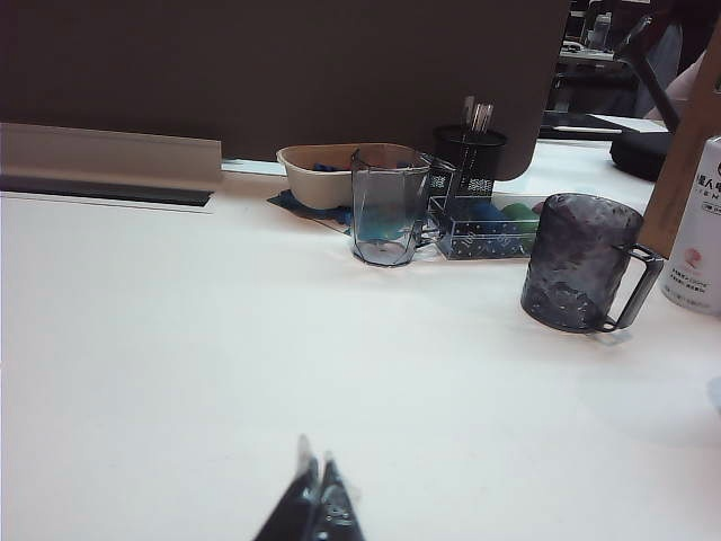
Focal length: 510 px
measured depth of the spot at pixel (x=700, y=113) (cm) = 52.1
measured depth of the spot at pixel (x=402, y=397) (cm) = 34.4
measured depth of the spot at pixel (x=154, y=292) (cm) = 43.1
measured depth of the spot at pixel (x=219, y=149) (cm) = 65.3
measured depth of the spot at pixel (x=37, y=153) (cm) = 65.4
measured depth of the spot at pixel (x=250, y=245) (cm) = 52.4
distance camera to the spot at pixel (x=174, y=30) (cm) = 61.9
